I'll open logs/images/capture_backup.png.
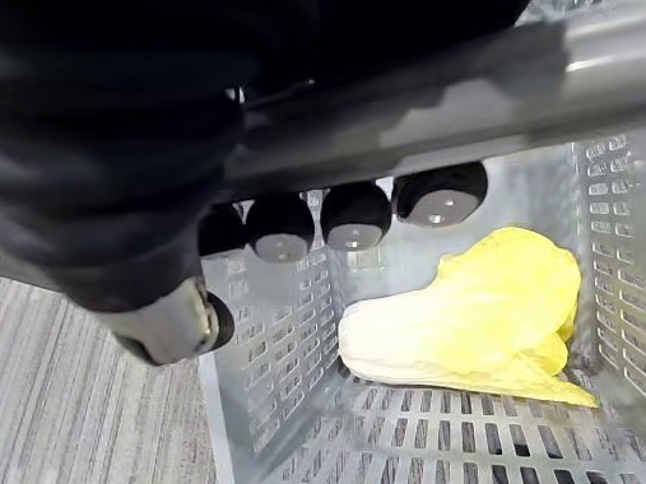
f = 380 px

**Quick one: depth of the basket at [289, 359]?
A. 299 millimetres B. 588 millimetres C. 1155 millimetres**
A

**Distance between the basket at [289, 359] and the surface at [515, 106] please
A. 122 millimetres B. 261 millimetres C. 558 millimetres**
B

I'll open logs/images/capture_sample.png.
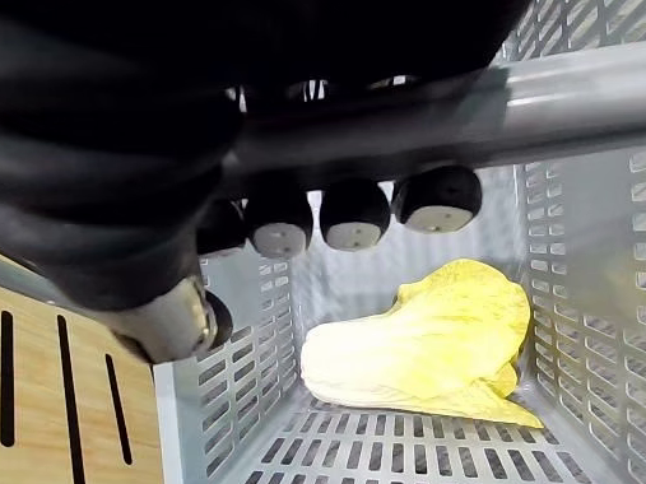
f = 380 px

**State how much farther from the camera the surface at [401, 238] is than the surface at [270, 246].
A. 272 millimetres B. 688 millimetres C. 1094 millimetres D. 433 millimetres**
A

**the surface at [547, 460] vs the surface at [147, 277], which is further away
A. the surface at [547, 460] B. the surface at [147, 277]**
A

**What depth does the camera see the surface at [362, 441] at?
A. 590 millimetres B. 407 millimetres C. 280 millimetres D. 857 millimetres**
C

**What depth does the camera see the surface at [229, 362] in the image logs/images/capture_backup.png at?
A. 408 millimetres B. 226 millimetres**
B

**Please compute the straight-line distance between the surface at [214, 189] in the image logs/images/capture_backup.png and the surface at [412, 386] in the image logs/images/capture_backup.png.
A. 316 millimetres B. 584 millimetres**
A

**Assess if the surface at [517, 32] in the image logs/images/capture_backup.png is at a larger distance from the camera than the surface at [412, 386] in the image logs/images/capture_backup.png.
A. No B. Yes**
A

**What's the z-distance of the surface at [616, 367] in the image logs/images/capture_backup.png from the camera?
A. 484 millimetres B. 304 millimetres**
B

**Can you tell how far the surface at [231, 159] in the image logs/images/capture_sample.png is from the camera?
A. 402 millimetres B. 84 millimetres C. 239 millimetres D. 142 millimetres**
B

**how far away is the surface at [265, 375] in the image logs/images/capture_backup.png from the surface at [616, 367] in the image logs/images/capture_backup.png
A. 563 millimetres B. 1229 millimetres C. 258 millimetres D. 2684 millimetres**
C

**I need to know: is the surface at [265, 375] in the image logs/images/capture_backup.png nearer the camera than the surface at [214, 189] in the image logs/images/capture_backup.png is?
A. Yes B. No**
B

